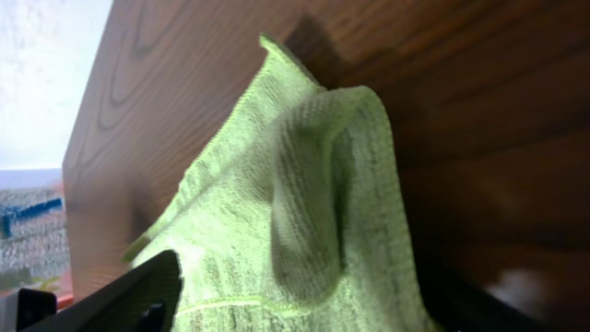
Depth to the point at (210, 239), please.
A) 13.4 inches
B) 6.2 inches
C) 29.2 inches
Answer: B
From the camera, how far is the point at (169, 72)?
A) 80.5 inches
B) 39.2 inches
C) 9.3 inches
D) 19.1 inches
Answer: C
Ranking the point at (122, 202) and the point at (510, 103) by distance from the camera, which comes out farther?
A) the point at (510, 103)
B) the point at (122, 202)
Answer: B
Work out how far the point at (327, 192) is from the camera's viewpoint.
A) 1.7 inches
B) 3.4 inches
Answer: B
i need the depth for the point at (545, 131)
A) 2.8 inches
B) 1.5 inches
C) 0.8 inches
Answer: A
